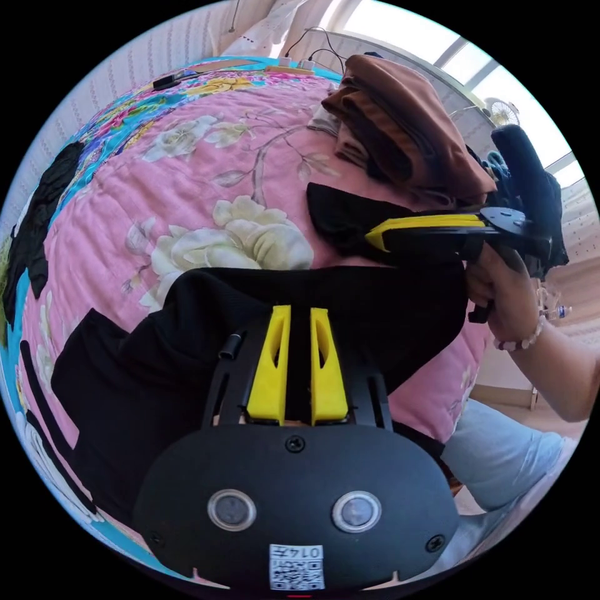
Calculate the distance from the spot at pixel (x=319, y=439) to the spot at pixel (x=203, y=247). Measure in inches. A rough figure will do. ~8 in
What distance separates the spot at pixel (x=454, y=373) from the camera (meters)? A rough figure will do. 0.23 m from the camera.
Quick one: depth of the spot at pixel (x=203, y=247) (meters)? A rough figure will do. Around 0.17 m.
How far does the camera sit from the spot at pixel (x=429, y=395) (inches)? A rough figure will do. 8 in or so.
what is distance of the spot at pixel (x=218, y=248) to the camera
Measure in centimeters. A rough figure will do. The spot at pixel (x=218, y=248) sits about 18 cm away.
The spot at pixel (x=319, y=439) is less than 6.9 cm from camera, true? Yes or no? yes
